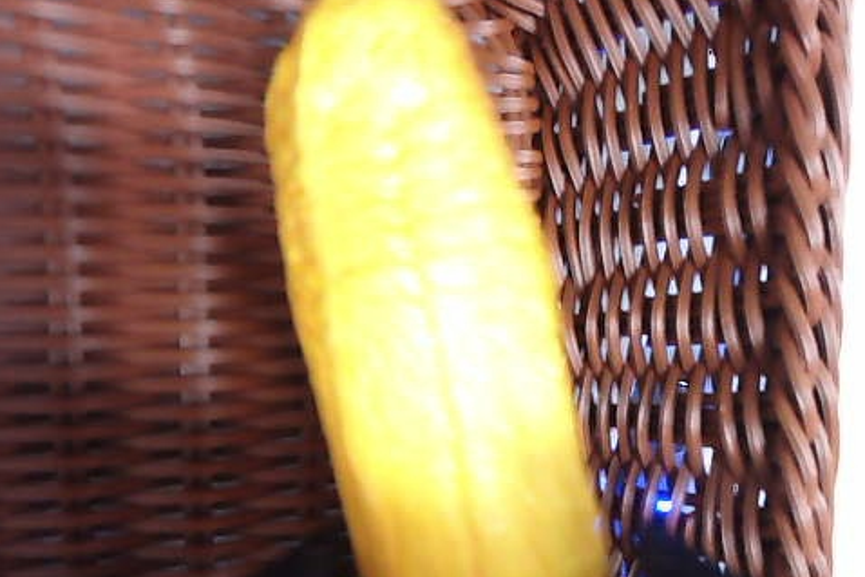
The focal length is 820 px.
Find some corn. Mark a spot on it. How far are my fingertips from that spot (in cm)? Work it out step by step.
Where the fingertips would meet: at (490, 549), depth ~ 13.3 cm
Corn: at (444, 402), depth ~ 11.4 cm
Forward = object depth - fingertip depth = 11.4 - 13.3 = -1.9 cm
Right of the fingertips ~ -0.6 cm
Down from the fingertips ~ -2.4 cm
Straight-line distance = sqrt(forward**2 + right**2 + down**2) = sqrt((-1.9)**2 + (-0.6)**2 + (-2.4)**2) = 3.1 cm
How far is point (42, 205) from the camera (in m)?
0.168
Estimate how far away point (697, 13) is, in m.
0.177
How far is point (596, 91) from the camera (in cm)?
19.6
